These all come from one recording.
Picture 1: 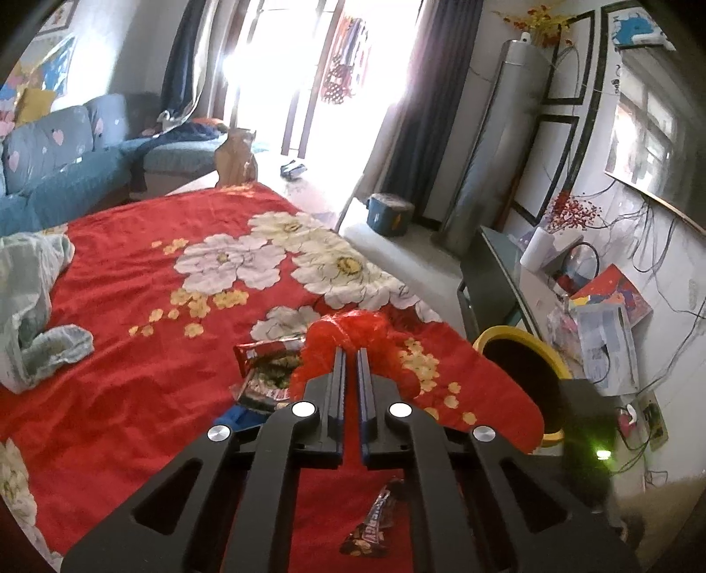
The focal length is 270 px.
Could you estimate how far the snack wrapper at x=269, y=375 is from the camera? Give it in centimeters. About 23.0cm
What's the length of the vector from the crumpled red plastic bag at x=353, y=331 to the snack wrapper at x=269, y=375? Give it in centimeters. About 13.2cm
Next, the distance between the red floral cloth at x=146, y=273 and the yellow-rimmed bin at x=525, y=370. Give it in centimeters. About 73.8cm
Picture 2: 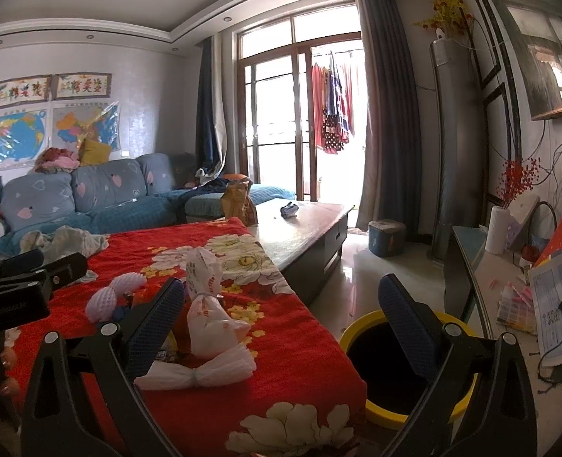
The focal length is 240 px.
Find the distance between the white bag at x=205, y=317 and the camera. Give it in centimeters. About 25.1cm
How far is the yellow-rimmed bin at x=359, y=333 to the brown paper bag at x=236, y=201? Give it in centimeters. About 100.8cm
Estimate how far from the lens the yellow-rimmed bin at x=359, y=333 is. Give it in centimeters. About 38.5cm
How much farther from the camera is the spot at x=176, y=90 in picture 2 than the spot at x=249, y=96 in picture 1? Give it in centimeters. 103.1cm
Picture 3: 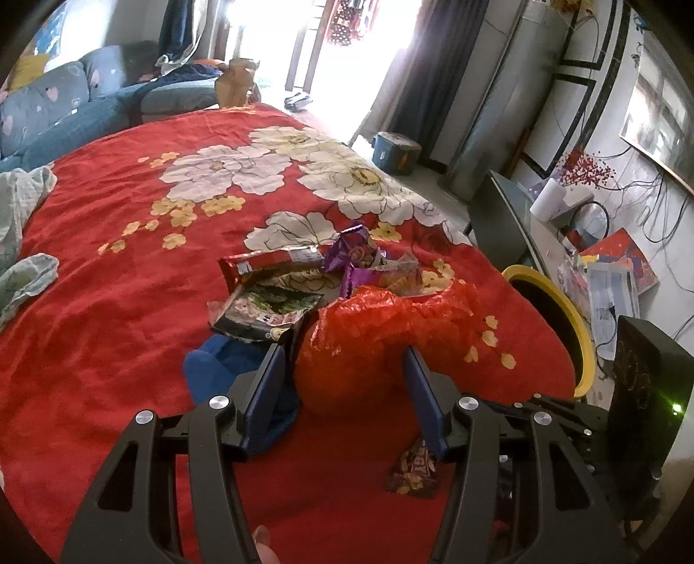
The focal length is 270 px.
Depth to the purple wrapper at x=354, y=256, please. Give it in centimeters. About 19.4cm
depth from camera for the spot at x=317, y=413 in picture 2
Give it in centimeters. About 18.5cm
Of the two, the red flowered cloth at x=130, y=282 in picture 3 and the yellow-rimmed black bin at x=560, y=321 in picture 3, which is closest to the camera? The red flowered cloth
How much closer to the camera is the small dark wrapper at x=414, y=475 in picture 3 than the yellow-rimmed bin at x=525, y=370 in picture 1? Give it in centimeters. 37.6cm
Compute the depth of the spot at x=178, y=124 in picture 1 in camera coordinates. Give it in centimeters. About 168.0cm
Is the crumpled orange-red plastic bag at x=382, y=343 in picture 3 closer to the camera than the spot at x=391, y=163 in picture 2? Yes
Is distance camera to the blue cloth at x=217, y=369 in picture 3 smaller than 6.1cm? No
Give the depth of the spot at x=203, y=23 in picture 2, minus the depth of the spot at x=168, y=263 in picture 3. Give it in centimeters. 189.9cm
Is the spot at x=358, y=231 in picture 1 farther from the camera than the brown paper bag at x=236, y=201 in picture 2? Yes
